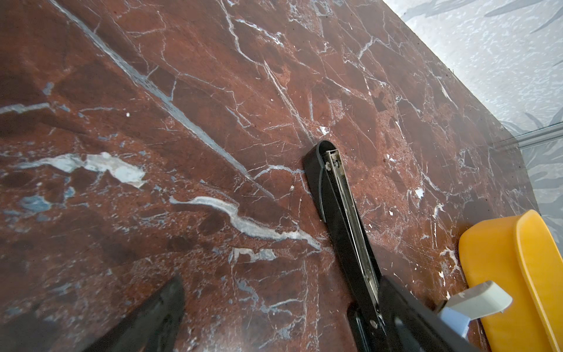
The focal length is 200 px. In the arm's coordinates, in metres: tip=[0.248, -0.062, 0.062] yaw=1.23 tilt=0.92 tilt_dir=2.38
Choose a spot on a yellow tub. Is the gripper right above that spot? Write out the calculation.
Yellow tub: pixel (509, 253)
Spot straight below the gripper: (241, 276)
Gap right in the image ≈ 0.303 m
Gap up in the image ≈ 0.012 m
Image right, in the arm's axes = (cos(yaw), sin(yaw)) = (cos(1.23), sin(1.23)) = (0.334, 0.942)
Image up, in the arm's axes = (-sin(yaw), cos(yaw)) = (-0.942, 0.334)
Move = gap right × image right + gap up × image up = 0.303 × (0.334, 0.942) + 0.012 × (-0.942, 0.334) = (0.090, 0.289) m
Goal = tip + move = (0.248, -0.062) + (0.090, 0.289) = (0.338, 0.227) m
Distance to move = √(0.090² + 0.289²) = 0.303 m
Lined up (within 0.02 m)? 0.303 ≥ 0.02, so no
